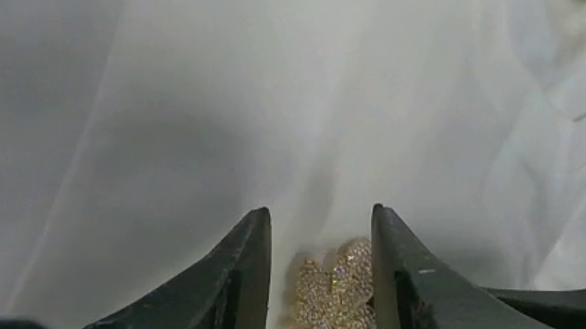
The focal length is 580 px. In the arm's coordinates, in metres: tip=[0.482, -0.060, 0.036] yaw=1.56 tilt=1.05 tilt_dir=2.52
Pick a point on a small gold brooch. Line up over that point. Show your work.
Small gold brooch: at (333, 316)
Going straight down, the gripper lands at: (275, 213)
Error right in the picture ≈ 0.024 m
Error up in the picture ≈ -0.038 m
Picture right, in the arm's axes = (cos(yaw), sin(yaw)) = (cos(1.56), sin(1.56)) = (0.011, 1.000)
Picture up, in the arm's axes = (-sin(yaw), cos(yaw)) = (-1.000, 0.011)
Move = error right × picture right + error up × picture up = 0.024 × (0.011, 1.000) + (-0.038) × (-1.000, 0.011) = (0.038, 0.024) m
New position = tip + move = (0.482, -0.060) + (0.038, 0.024) = (0.520, -0.036) m
Distance to move = √(0.038² + 0.024²) = 0.045 m
Lined up before the move (within 0.02 m)? 0.045 ≥ 0.02, so no
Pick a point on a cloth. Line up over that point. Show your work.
Cloth: at (145, 21)
Going straight down, the gripper lands at: (275, 213)
Error right in the picture ≈ -0.039 m
Error up in the picture ≈ 0.050 m
Picture right, in the arm's axes = (cos(yaw), sin(yaw)) = (cos(1.56), sin(1.56)) = (0.011, 1.000)
Picture up, in the arm's axes = (-sin(yaw), cos(yaw)) = (-1.000, 0.011)
Move = error right × picture right + error up × picture up = -0.039 × (0.011, 1.000) + 0.050 × (-1.000, 0.011) = (-0.050, -0.038) m
New position = tip + move = (0.482, -0.060) + (-0.050, -0.038) = (0.432, -0.098) m
Distance to move = √((-0.050)² + (-0.038)²) = 0.063 m
Lined up before the move (within 0.02 m)? 0.063 ≥ 0.02, so no
